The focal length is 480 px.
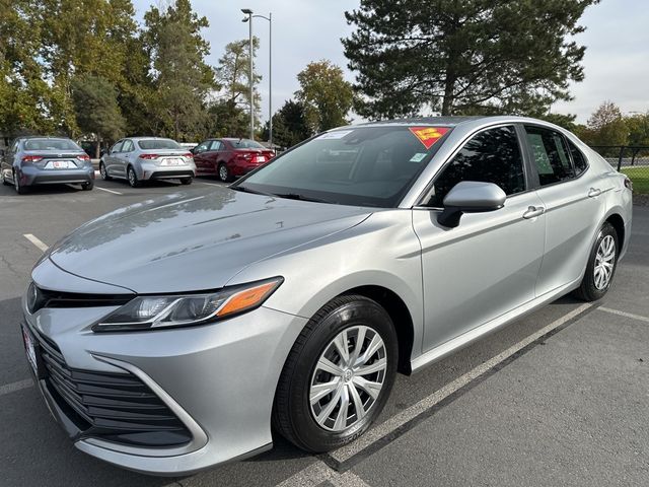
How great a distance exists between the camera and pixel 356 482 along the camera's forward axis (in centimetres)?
202

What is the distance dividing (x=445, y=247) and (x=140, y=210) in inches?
74.2

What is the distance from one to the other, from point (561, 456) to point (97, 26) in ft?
140

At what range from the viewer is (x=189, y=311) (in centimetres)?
176

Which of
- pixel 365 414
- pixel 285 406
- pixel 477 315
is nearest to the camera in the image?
pixel 285 406

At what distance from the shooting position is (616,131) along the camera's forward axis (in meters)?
69.8

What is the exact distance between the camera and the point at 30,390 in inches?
109

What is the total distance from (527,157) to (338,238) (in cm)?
184

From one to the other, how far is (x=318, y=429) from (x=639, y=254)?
560 cm

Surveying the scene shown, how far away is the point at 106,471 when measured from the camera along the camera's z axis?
209 cm

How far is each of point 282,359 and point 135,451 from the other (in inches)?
24.6

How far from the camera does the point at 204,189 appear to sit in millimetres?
3744

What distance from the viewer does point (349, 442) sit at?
2250 mm

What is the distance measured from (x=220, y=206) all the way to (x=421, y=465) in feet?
5.75

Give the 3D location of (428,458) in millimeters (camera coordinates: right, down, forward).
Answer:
(476, 983, 2178)

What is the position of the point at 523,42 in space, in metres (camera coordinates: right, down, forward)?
(7.75, -7.83, 18.47)

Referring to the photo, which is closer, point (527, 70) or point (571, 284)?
point (571, 284)

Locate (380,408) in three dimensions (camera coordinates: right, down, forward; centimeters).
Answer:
(28, 82, 236)

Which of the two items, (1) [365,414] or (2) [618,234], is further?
(2) [618,234]

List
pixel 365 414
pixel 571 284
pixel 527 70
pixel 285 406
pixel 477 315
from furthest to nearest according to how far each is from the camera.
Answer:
pixel 527 70 → pixel 571 284 → pixel 477 315 → pixel 365 414 → pixel 285 406

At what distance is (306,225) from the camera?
2.23m

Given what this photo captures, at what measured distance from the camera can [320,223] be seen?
2.25 meters

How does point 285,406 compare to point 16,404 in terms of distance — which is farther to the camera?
point 16,404
